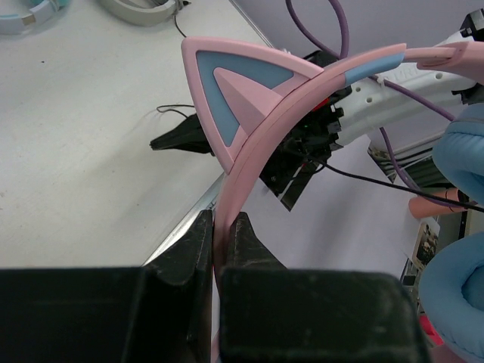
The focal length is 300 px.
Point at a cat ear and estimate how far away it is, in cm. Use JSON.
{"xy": [239, 79], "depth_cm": 11.0}
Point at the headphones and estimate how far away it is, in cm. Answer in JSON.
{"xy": [13, 23], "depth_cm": 42.9}
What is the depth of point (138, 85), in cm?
53.7
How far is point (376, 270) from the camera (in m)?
0.735
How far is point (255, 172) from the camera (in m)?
0.119
